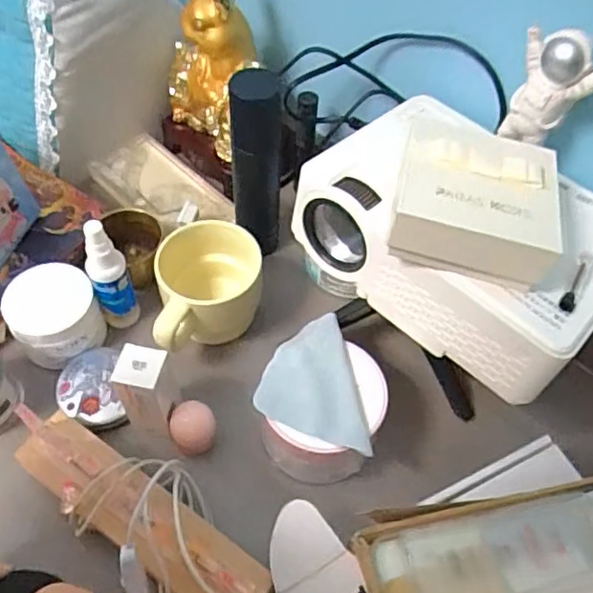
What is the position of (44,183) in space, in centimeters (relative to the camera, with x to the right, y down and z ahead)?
(-24.3, -10.9, 57.9)

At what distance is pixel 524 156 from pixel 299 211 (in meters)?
0.151

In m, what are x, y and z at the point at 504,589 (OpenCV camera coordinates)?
(0.119, 0.168, 0.344)

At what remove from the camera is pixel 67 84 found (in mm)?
562

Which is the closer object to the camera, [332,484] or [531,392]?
[531,392]

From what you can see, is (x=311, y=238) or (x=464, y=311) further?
(x=311, y=238)

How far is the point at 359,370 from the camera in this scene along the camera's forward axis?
436mm

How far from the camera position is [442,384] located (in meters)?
0.478

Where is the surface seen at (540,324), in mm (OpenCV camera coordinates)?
(142, 16, 350)

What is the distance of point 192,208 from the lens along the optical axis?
1.872 feet

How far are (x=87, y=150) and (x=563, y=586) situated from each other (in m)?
0.555

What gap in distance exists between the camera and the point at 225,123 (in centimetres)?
56.7

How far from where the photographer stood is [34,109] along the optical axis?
1.817ft

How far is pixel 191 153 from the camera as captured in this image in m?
0.638

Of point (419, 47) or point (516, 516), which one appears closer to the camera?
point (516, 516)

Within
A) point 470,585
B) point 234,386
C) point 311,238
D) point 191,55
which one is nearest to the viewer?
point 470,585

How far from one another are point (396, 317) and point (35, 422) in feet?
0.846

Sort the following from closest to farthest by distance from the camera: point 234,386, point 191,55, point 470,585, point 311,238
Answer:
1. point 470,585
2. point 311,238
3. point 234,386
4. point 191,55

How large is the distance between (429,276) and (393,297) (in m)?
0.045

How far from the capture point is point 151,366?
0.409 m

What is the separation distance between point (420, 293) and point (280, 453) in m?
0.149

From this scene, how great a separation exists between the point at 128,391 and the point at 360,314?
0.190 metres

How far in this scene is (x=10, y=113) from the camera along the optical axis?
22.82 inches
